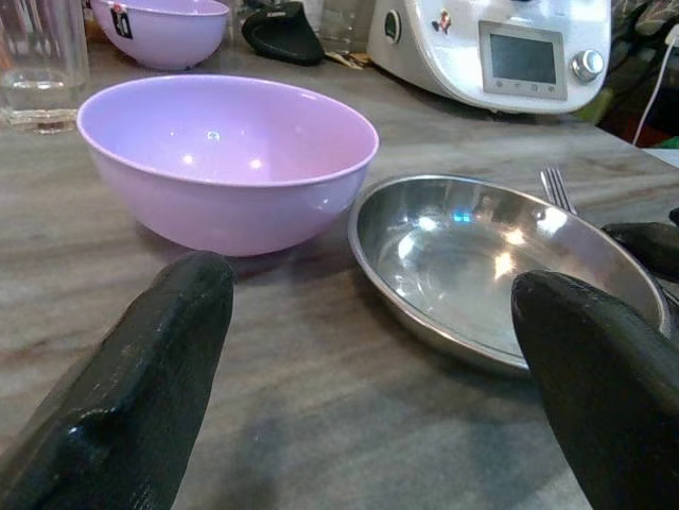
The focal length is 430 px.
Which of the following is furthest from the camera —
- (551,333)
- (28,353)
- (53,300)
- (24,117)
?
(24,117)

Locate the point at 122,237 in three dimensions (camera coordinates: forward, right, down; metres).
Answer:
(0.227, -0.116, -0.008)

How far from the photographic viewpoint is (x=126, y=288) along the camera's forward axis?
198mm

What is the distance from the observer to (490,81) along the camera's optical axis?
1.604 feet

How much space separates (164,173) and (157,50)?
0.35m

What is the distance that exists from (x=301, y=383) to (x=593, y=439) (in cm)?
11.8

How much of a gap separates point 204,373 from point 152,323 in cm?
1.9

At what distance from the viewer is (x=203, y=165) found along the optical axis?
0.26 m

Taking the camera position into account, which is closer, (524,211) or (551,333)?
(551,333)

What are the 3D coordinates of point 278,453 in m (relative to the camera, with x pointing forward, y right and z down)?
(0.147, -0.022, 0.069)

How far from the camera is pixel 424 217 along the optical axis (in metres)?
0.26

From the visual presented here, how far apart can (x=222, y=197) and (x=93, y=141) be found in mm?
58

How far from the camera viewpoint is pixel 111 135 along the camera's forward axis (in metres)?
0.20

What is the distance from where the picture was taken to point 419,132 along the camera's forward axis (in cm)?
44.1

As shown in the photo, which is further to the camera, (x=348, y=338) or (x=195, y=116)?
(x=195, y=116)

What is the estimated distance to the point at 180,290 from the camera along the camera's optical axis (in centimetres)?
7.8

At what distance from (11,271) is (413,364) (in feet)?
0.61

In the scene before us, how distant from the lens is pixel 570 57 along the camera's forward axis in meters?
0.53

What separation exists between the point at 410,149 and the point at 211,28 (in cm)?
25.2

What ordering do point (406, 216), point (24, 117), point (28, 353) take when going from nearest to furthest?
point (28, 353) < point (406, 216) < point (24, 117)

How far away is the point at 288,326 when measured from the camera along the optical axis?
0.638 ft

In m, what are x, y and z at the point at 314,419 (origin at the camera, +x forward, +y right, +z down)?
(0.160, -0.011, 0.062)

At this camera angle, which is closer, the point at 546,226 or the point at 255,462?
the point at 255,462
